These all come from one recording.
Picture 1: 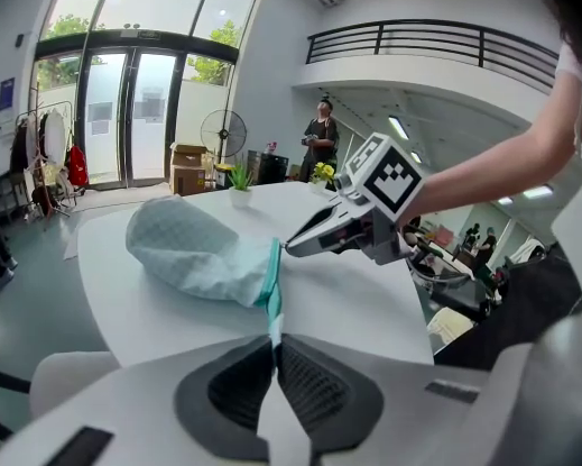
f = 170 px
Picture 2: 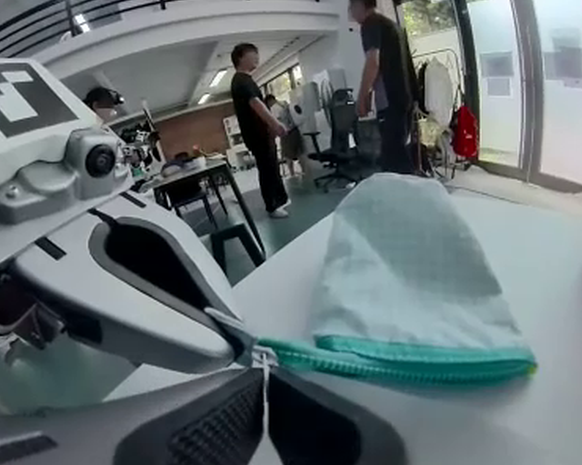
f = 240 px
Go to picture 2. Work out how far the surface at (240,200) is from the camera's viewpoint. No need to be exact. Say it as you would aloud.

One hundred sixty-eight centimetres

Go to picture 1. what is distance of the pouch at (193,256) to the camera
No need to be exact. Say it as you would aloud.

Sixteen centimetres

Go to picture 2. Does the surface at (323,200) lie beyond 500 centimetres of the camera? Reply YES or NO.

NO

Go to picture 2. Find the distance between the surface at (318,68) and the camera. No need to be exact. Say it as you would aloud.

Three hundred ninety-nine centimetres

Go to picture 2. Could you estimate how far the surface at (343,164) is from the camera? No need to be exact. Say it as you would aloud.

Two hundred eighty-seven centimetres

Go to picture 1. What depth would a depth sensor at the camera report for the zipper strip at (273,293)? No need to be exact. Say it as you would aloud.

Sixteen centimetres

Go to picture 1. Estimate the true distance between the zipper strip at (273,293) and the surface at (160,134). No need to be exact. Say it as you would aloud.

Three hundred forty-one centimetres

